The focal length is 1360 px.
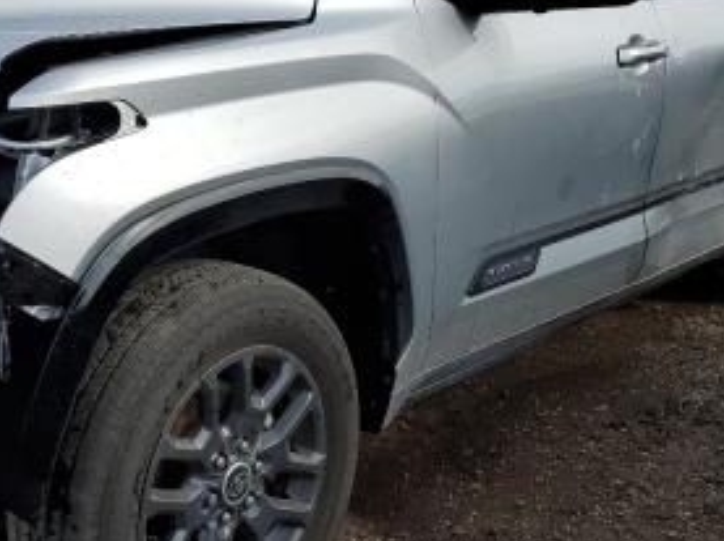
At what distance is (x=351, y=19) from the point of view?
2891 millimetres

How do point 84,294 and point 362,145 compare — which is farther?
point 362,145

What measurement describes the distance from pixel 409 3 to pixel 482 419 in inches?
64.8

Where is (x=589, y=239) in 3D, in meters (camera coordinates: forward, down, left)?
(3.72, -0.09, -0.60)

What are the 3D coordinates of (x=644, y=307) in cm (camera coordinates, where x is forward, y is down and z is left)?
(560, 14, -111)

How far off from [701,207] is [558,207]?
971 mm

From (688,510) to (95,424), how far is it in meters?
1.96

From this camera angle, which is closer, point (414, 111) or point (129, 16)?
point (129, 16)

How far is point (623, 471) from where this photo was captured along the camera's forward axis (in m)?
4.01

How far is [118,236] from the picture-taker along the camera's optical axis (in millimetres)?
2343

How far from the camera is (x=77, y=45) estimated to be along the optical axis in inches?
94.7

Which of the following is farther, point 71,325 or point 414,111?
point 414,111

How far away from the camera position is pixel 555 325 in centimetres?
378

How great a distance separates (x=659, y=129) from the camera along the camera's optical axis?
3891 mm

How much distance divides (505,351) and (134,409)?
4.58 ft

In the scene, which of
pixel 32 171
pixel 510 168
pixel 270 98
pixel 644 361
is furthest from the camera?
pixel 644 361

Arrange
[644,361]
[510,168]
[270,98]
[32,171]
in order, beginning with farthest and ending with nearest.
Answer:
[644,361] > [510,168] > [270,98] > [32,171]

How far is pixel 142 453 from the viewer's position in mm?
2457

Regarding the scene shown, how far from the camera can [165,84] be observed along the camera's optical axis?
8.06 ft

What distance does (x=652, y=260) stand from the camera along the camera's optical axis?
4.12 metres

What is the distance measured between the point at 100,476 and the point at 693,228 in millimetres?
2463

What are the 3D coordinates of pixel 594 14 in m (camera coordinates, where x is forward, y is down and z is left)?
(3.60, -0.67, -0.60)

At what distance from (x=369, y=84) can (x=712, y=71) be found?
162 centimetres
